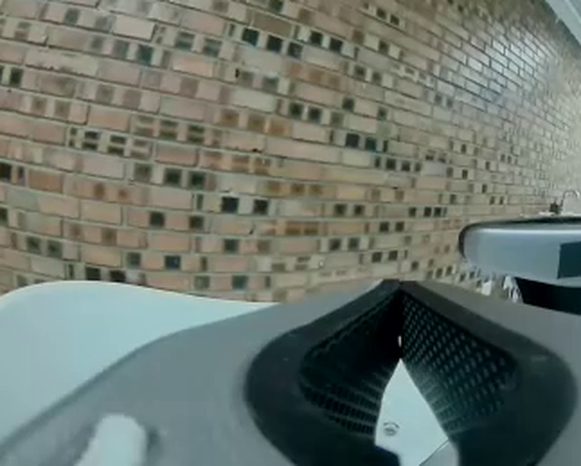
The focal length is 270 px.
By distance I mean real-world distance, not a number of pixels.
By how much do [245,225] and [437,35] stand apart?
40.52 inches

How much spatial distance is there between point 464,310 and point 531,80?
1852mm

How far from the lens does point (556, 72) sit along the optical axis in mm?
1055

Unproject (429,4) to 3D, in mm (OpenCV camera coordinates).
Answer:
(493, -901, 730)

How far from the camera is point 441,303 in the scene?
87 millimetres

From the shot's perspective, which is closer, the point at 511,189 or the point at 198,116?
the point at 198,116

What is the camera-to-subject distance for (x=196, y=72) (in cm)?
67.8

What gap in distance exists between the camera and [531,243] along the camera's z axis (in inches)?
4.12

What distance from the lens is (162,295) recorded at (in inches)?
32.85

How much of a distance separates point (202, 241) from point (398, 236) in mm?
688

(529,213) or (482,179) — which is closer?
(482,179)

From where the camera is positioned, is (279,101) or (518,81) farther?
(518,81)

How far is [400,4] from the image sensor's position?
0.71 meters

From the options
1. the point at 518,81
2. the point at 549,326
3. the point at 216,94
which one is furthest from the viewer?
the point at 518,81

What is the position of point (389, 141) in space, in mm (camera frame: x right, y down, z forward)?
(340, -320, 886)

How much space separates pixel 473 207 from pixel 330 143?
826 millimetres

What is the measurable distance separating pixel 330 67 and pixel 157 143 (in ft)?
1.79

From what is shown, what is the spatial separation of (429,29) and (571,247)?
1.12 m

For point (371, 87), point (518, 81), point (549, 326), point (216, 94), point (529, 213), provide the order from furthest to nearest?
1. point (529, 213)
2. point (518, 81)
3. point (371, 87)
4. point (216, 94)
5. point (549, 326)

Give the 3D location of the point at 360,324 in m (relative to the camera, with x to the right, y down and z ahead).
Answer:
(0.021, 0.030, 0.088)

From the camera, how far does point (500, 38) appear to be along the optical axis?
33.77 inches

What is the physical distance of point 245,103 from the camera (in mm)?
736

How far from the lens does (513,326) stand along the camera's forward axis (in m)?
0.06
